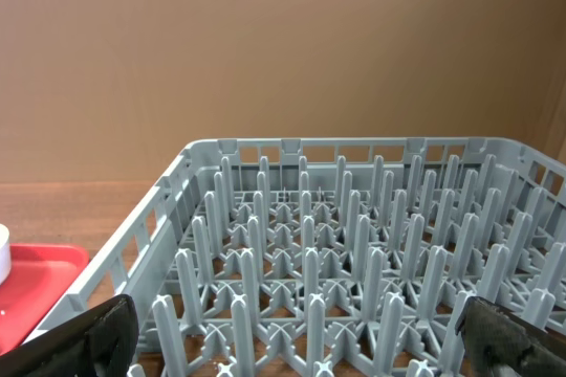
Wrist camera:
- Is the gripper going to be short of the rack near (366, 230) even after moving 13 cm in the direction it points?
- yes
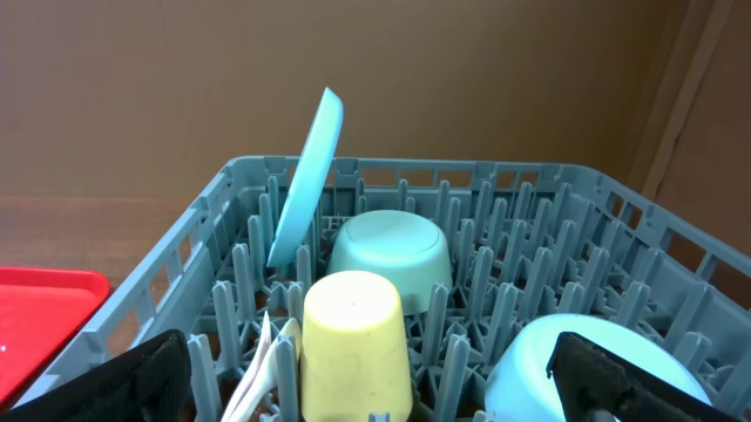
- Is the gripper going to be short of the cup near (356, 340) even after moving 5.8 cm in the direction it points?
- yes
